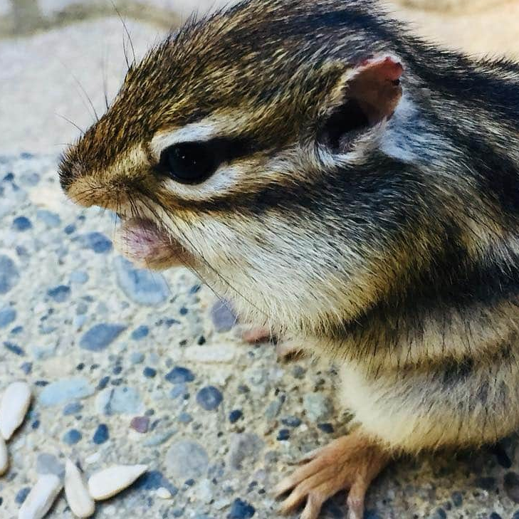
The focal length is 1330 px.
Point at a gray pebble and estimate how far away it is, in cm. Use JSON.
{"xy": [65, 391], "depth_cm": 23.6}
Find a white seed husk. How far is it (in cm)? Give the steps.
Location: (113, 480)
Opposite edges: (89, 490), (146, 466)
Size in the image = sqrt((146 - 89)**2 + (490 - 466)**2) = 62 px
Real size ~ 1.0 cm
Distance = focal length * real size / size in the image = 1330 * 1.0 / 62 = 21.5 cm
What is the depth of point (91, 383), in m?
0.237
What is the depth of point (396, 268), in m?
0.193
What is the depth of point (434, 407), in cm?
20.6
